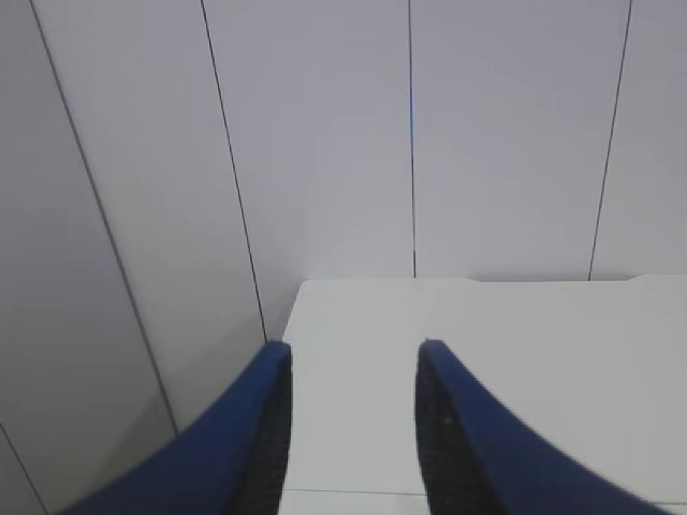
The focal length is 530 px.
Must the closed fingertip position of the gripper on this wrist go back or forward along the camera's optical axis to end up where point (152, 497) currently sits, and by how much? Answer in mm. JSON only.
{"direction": "back", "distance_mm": 57}

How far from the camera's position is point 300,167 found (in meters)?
1.196

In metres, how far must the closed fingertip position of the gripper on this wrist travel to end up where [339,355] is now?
0.971

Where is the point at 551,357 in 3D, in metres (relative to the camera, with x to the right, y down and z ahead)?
(0.396, 0.225, 1.017)

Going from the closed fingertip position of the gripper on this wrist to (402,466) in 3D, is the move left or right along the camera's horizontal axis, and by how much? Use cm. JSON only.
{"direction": "right", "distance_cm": 8.7}

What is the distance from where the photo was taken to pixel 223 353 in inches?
58.69

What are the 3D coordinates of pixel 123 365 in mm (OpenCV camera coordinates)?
(-583, 330, 1405)

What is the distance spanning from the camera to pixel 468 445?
3.06 inches

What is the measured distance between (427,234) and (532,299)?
278 millimetres

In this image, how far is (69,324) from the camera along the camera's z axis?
1214mm

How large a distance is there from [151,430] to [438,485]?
64.31 inches

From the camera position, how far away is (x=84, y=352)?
4.150 ft

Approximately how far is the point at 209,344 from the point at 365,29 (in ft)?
3.050

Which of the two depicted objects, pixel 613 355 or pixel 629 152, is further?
pixel 629 152

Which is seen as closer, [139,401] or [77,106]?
[77,106]

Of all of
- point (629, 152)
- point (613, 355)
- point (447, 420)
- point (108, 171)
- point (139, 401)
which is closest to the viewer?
point (447, 420)

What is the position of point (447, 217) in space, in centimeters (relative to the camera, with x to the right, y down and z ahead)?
(23.9, -5.4, 122.7)

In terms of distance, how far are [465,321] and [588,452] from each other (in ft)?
1.238

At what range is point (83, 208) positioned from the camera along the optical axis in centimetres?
122.9

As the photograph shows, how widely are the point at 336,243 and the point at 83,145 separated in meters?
0.624

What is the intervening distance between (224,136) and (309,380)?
0.562 meters

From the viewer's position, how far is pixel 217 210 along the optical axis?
1271 mm

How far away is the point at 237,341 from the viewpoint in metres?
1.464

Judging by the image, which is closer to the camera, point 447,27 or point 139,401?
point 447,27

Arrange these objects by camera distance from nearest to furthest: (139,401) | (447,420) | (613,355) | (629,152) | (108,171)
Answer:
(447,420), (613,355), (629,152), (108,171), (139,401)

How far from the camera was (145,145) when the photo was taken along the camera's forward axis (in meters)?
1.204

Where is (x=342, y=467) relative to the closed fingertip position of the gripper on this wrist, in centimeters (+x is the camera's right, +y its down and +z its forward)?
(-0.5, 32.3, 70.9)
